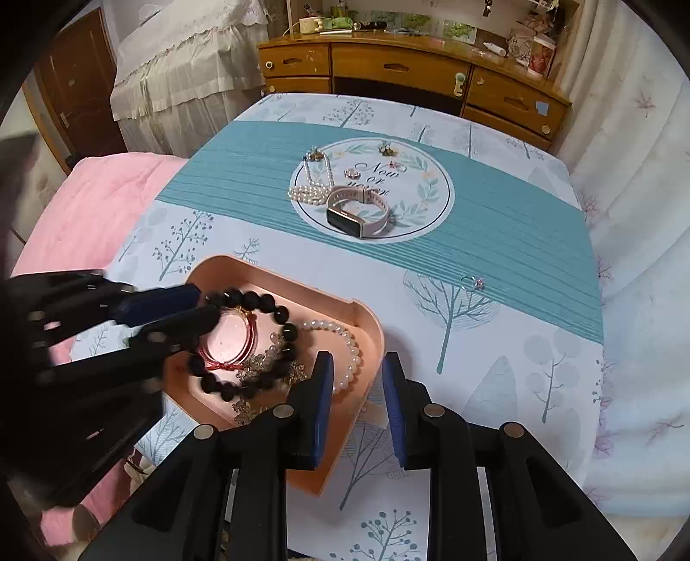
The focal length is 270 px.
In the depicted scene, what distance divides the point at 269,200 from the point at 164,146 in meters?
1.70

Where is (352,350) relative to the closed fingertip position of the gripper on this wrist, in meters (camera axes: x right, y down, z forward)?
(-0.005, 0.008, 0.089)

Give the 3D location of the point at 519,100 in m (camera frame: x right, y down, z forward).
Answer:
(0.535, -0.644, 0.557)

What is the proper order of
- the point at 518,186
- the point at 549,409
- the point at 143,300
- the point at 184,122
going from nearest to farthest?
the point at 143,300
the point at 549,409
the point at 518,186
the point at 184,122

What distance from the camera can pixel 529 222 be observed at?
28.5cm

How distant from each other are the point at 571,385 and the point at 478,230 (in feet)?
0.67

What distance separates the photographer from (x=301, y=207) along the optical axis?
291mm

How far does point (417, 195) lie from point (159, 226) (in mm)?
357

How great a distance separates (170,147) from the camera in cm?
116.1

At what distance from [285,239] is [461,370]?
0.22 metres

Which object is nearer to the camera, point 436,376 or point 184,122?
point 436,376

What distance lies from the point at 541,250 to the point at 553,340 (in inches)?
4.55

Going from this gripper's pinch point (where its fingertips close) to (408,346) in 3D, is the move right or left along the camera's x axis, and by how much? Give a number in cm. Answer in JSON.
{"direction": "right", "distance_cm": 4.3}

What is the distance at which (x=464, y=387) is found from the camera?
205mm

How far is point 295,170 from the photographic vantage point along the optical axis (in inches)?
12.70

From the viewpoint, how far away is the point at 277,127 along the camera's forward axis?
382 mm

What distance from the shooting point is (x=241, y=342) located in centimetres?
22.1

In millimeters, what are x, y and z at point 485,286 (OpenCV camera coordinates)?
(131, -11, 245)

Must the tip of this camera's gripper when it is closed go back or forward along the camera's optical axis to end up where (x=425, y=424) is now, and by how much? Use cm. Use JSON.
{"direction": "back", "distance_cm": 5.5}

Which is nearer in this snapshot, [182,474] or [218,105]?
[182,474]

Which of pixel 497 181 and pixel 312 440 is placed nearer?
pixel 312 440

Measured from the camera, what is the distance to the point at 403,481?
0.17m

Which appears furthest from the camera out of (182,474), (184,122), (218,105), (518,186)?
(184,122)

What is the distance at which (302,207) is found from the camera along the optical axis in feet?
0.95

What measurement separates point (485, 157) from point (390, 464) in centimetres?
43.0

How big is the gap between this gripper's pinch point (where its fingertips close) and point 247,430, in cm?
7.1

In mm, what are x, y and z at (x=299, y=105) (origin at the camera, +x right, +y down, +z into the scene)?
(-113, -386, 422)
